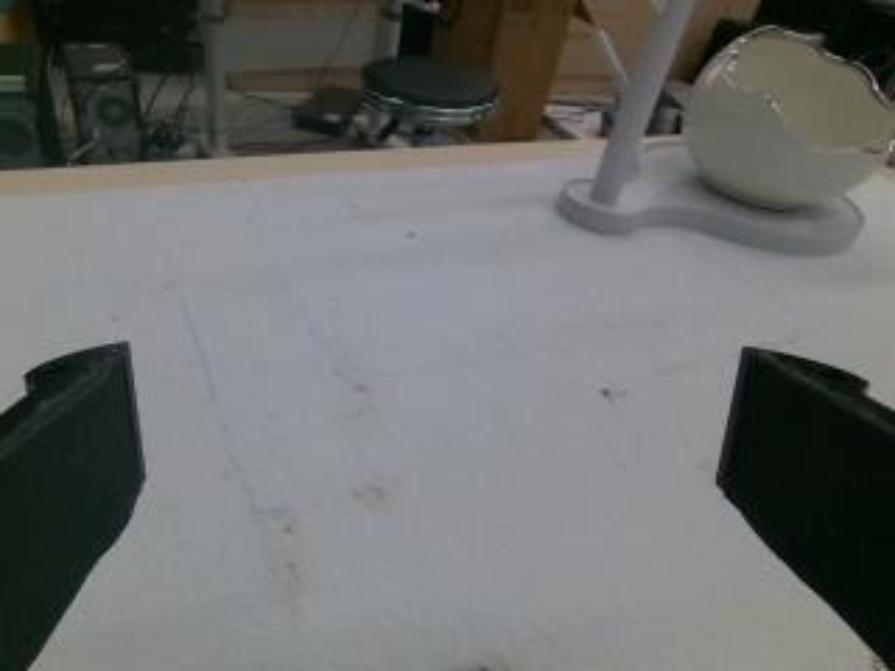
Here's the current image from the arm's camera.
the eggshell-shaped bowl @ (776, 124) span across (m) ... 0.128
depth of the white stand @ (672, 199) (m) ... 0.436
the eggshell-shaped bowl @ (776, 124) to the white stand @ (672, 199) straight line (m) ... 0.075
